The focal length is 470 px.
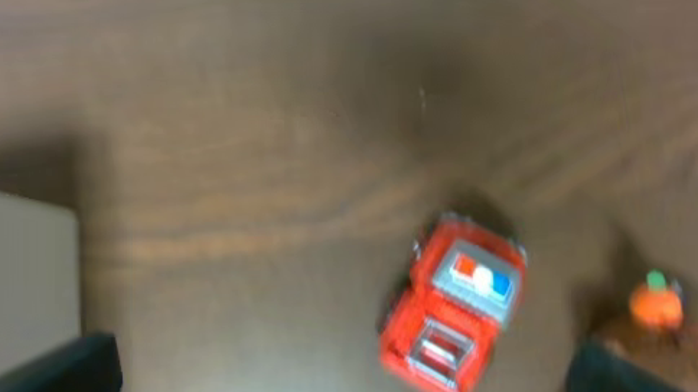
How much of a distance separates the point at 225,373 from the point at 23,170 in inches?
8.44

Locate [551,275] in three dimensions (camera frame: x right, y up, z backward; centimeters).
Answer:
(12.7, -5.1, -29.7)

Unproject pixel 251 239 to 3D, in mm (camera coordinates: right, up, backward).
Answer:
(-66, -30, -316)

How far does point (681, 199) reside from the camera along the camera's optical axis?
0.30 m

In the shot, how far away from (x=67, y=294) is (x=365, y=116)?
0.23 m

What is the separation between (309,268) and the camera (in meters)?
0.31

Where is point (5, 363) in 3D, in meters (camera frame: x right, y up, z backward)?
(-0.185, -0.090, -0.242)

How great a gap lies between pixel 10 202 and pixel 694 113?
1.418 ft

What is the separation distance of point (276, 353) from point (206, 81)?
20.0cm

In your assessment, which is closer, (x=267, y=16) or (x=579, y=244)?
(x=579, y=244)

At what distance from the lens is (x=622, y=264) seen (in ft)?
0.97

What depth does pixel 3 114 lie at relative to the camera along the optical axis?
13.78 inches

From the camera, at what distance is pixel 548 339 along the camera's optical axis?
11.36 inches

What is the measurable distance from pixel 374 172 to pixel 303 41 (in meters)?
0.11

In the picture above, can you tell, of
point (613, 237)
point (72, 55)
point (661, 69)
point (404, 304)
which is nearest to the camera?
point (404, 304)

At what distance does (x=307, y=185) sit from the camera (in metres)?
0.32

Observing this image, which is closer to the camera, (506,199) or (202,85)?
(506,199)

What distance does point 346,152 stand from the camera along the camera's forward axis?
12.76 inches

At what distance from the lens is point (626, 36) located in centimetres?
32.8

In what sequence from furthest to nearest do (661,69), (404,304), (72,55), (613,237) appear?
1. (72,55)
2. (661,69)
3. (613,237)
4. (404,304)

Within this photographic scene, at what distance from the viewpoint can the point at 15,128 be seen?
0.35 metres

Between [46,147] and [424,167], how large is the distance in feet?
0.91

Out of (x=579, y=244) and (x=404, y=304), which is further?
(x=579, y=244)
